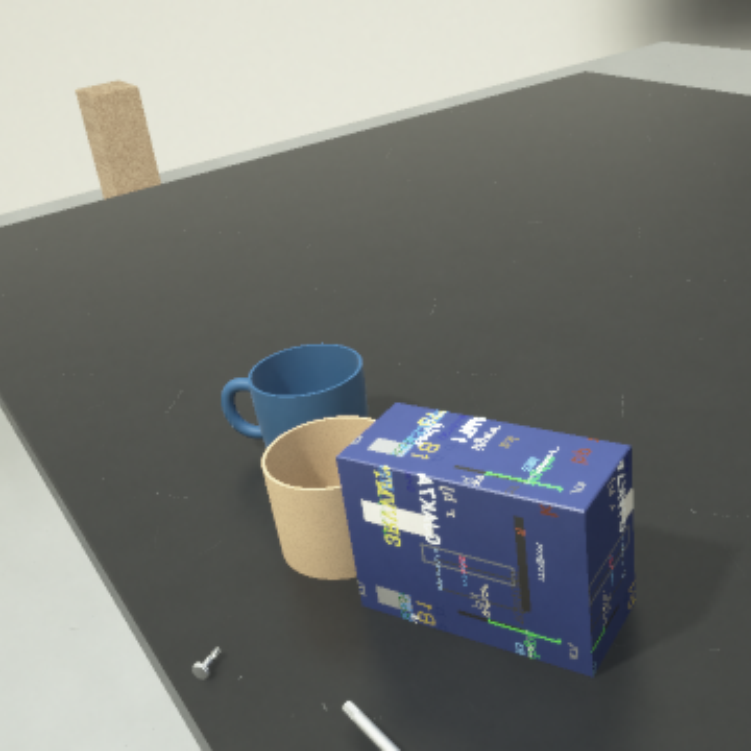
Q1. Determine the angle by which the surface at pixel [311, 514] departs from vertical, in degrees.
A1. 1°.

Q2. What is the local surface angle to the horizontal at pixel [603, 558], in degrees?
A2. 90°.

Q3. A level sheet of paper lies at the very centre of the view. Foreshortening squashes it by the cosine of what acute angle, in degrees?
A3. 63°.

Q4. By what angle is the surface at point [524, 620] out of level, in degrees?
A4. 90°.

